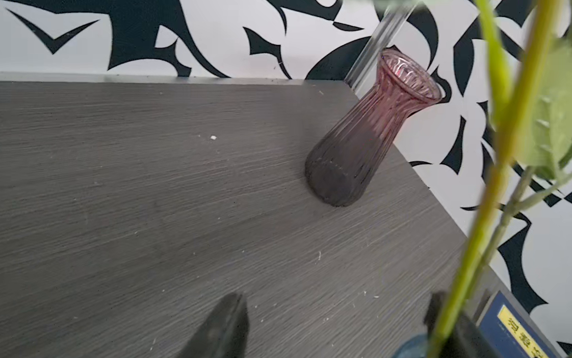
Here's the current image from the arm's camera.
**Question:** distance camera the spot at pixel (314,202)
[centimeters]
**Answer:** That's 51.5 centimeters.

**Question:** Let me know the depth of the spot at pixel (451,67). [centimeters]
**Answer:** Estimated at 65.5 centimeters.

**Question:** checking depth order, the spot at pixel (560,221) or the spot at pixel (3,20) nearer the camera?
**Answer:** The spot at pixel (3,20) is nearer.

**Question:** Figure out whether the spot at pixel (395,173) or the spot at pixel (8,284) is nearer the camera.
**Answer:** The spot at pixel (8,284) is closest.

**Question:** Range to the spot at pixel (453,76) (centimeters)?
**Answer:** Somewhere near 65.6 centimeters.

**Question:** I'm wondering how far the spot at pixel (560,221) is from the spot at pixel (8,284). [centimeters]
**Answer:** 74.0 centimeters or so.

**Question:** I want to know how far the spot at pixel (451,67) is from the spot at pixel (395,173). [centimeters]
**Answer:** roughly 24.3 centimeters

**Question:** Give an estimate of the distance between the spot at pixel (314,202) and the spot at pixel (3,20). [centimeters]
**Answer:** Roughly 42.2 centimeters in a straight line.

